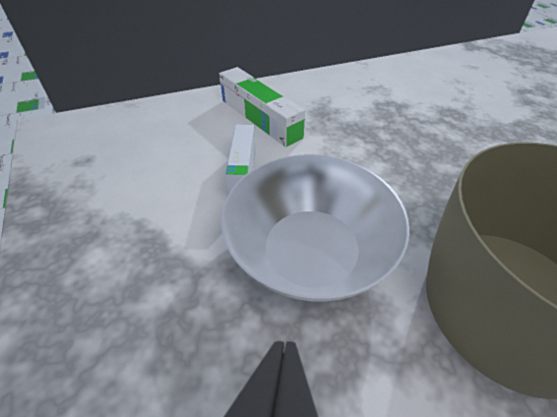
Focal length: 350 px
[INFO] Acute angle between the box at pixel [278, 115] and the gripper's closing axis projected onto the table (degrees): 46 deg
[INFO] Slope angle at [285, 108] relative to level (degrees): 0 deg
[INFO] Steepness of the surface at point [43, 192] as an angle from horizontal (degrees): 0 deg
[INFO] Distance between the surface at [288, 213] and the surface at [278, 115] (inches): 4.3 in
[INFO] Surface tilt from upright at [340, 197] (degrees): 41 deg
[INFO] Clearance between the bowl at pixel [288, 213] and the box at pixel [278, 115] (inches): 2.6 in
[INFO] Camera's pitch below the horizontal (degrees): 48 deg
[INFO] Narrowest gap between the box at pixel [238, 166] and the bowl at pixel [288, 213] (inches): 0.3 in
